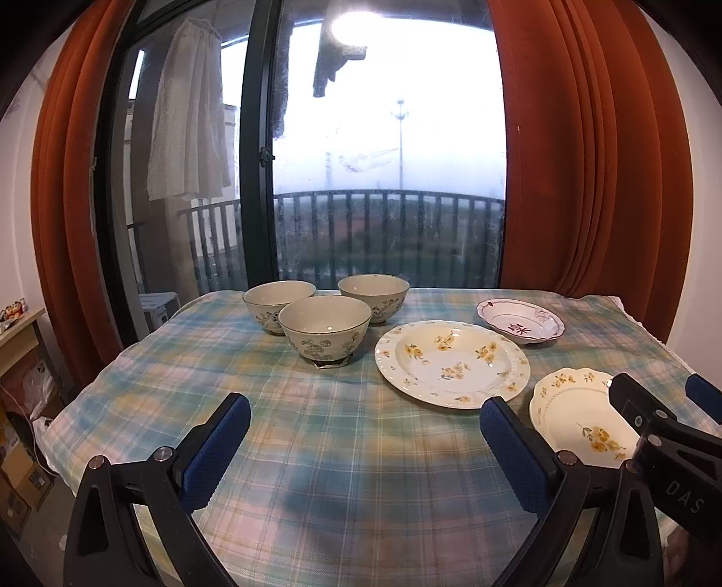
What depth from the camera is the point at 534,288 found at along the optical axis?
2.071 feet

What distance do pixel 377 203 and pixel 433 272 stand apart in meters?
0.259

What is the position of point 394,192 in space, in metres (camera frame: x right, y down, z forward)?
(0.083, -0.340, 0.713)

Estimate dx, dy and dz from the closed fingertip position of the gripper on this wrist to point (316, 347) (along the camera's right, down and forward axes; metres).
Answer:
(-0.057, 0.003, 0.195)

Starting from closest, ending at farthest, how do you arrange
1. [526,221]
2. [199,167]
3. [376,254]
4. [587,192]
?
[587,192] < [526,221] < [376,254] < [199,167]

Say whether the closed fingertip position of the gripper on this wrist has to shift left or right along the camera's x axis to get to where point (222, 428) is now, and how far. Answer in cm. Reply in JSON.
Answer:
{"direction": "left", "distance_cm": 4.8}

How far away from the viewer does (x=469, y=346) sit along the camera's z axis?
0.392m

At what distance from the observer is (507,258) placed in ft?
2.077

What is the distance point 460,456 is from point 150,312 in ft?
5.424

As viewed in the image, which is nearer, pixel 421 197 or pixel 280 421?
pixel 280 421

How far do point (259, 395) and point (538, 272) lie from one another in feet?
2.236

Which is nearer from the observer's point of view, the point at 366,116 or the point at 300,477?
the point at 300,477

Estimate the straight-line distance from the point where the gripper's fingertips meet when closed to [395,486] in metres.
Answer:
0.136

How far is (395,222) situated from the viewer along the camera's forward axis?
75.0 centimetres

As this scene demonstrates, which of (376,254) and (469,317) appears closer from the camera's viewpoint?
(469,317)

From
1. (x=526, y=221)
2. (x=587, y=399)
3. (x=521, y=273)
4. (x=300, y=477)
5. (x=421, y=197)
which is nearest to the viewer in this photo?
(x=300, y=477)

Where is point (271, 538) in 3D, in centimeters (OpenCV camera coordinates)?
(-7.0, 17.0, 15.1)

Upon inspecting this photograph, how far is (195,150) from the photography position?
0.903m

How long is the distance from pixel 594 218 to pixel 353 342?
63.5 centimetres

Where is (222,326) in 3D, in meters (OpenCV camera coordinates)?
(-0.270, 0.022, 0.477)

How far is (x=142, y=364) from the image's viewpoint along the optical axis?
34.4cm

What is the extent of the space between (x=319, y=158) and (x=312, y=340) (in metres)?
0.598

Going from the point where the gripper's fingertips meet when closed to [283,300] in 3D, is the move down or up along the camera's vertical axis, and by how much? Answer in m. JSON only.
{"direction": "up", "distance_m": 0.061}

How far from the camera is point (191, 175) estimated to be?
0.963 m

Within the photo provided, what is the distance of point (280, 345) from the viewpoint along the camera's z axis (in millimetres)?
420

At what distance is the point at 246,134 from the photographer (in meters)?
0.601

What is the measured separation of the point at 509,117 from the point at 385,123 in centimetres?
33.2
